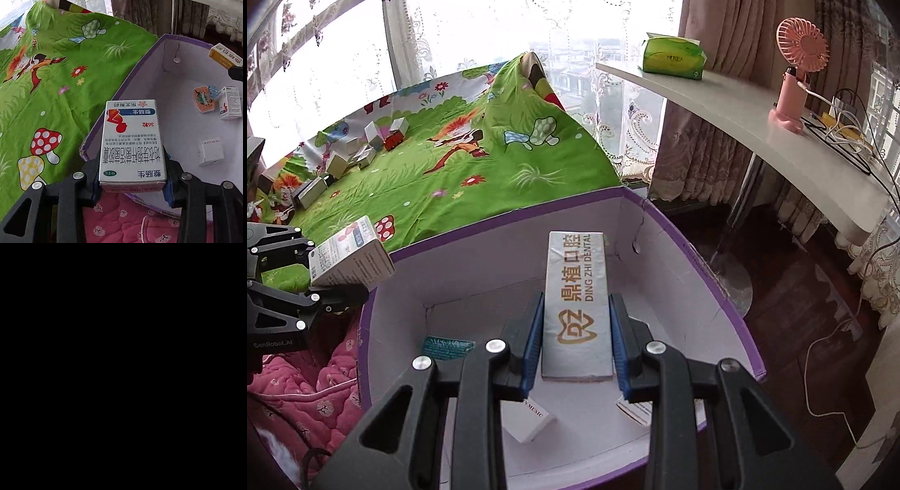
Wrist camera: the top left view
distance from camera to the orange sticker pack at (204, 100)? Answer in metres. 0.305 metres
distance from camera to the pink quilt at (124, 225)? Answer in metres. 0.161 metres
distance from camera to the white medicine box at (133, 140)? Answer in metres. 0.092 metres
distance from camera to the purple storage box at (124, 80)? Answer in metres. 0.231 metres
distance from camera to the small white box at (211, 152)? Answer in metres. 0.218 metres
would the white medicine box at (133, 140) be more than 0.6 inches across yes
